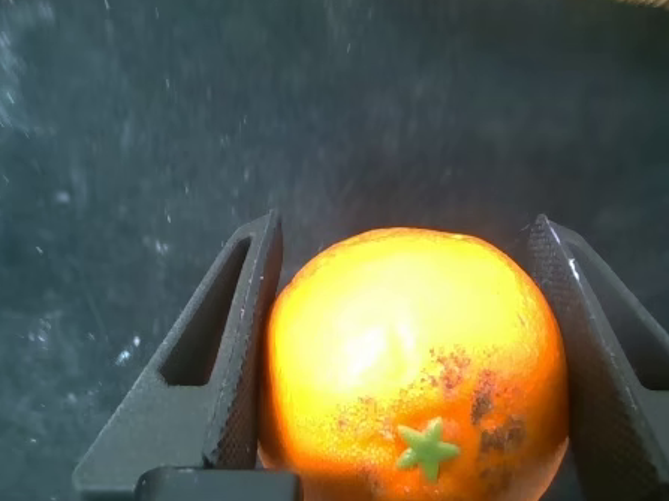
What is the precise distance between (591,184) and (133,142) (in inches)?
5.86

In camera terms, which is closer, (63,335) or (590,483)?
(590,483)

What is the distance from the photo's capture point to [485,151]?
152 millimetres

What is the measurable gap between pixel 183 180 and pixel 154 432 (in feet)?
0.34

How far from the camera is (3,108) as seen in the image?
16.9 cm

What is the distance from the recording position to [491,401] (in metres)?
0.09

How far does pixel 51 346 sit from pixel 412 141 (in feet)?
0.46

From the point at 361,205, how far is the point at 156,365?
8.6cm

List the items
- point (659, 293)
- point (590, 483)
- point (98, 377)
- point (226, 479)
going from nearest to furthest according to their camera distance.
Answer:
point (226, 479) < point (590, 483) < point (659, 293) < point (98, 377)

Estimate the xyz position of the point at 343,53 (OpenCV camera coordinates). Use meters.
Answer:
(0.003, -0.063, 0.156)

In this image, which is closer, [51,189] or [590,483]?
[590,483]

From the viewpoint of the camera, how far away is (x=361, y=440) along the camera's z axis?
0.08 metres

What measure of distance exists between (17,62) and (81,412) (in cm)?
11.9

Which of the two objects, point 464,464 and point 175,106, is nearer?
point 464,464

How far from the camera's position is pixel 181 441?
0.07m

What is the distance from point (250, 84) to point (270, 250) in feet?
0.23

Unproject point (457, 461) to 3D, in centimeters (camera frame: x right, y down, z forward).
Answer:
(2.1, 3.7, 8.2)

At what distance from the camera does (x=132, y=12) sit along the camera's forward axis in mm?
162

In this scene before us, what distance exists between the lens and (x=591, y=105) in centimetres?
14.8

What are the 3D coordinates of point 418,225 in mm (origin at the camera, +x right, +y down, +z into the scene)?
(27, -8, 156)

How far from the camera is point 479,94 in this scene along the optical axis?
0.15 metres

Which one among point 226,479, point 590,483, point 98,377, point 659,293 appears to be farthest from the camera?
point 98,377

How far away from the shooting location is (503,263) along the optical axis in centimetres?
10.2
